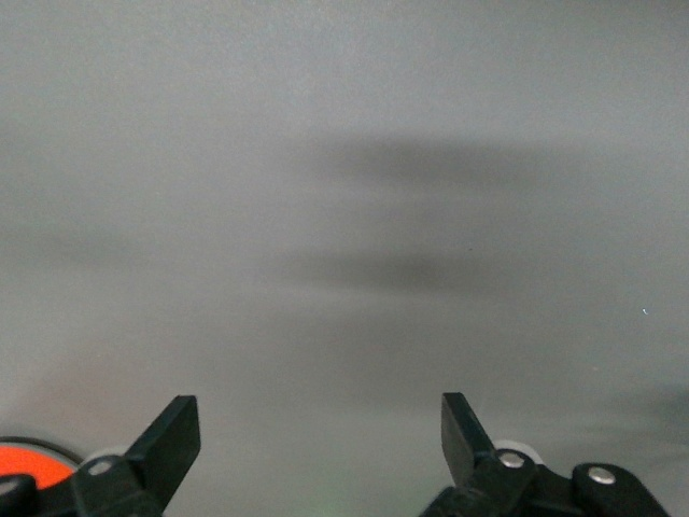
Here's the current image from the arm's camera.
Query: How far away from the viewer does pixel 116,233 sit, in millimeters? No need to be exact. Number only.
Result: 384
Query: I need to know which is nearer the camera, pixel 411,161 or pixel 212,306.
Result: pixel 411,161
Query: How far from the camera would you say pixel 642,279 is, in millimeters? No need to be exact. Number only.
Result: 395
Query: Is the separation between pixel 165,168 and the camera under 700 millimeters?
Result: yep
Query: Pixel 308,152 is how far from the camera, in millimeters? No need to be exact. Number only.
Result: 350
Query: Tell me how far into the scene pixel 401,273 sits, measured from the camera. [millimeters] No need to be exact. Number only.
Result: 396
